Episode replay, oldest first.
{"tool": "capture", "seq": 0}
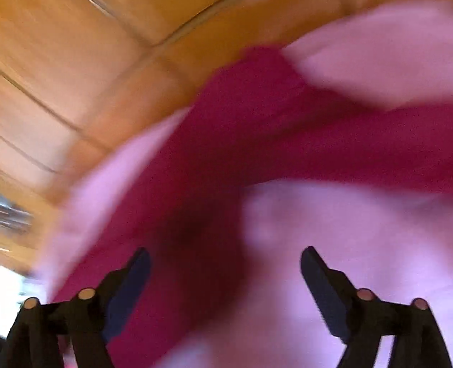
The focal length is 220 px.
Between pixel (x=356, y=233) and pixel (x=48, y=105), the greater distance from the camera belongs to pixel (x=48, y=105).
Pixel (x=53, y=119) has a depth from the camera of 20.4 inches.
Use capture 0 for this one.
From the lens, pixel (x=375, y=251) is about 5.3 inches away.
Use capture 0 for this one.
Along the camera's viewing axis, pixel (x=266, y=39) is 15.5 inches out.
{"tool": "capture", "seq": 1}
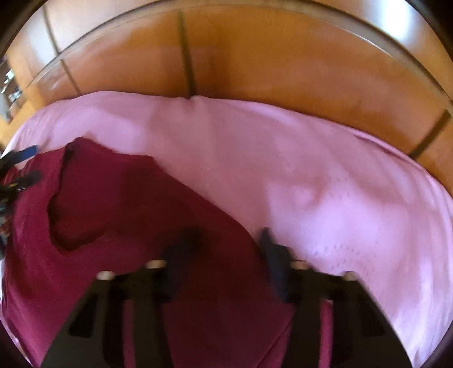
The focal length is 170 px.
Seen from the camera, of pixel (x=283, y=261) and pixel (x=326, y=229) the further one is pixel (x=326, y=229).
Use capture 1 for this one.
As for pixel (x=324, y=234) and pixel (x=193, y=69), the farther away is pixel (x=193, y=69).
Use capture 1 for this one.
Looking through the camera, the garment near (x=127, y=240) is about 4.8 inches away.
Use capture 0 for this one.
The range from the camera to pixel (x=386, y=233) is 5.4 inches.
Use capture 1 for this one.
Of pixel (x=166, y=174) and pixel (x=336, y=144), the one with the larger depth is pixel (x=336, y=144).
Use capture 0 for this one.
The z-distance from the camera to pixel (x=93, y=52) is 14.9 inches.
